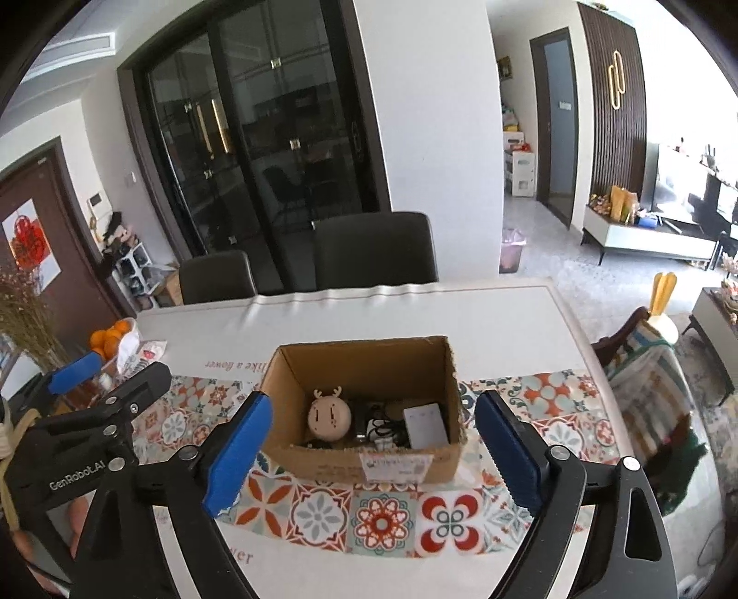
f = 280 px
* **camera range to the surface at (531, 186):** 2958 mm
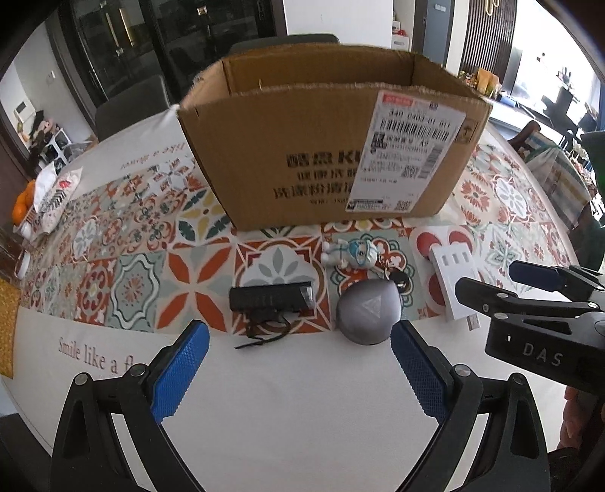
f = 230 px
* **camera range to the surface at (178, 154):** 350 mm
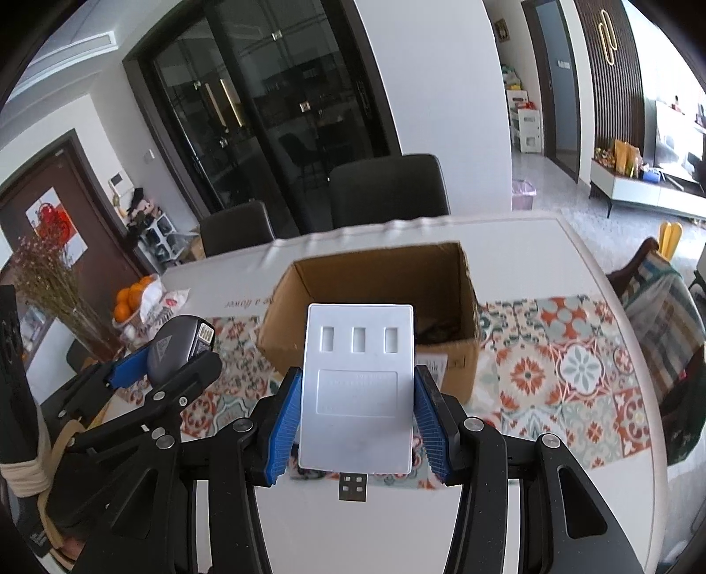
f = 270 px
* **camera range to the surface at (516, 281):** 435 mm
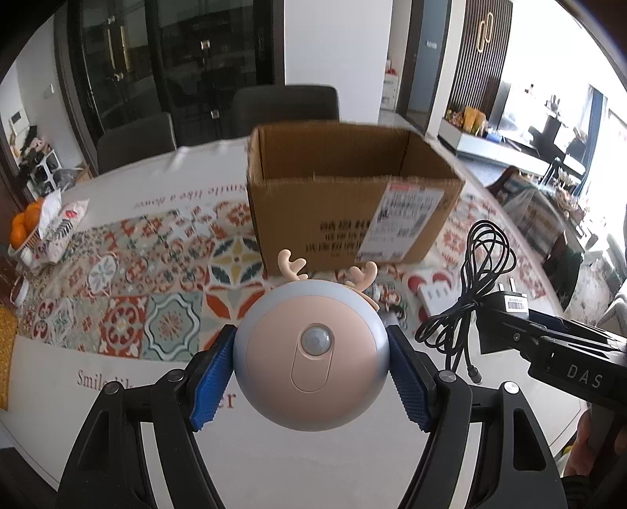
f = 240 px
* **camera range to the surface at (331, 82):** 1118 mm
